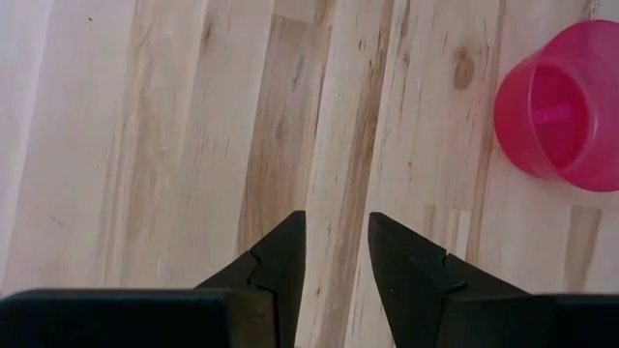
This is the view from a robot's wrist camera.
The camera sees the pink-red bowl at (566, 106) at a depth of 25.8 centimetres.
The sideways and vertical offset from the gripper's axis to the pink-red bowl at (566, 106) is 20.1 centimetres right and 2.3 centimetres up.
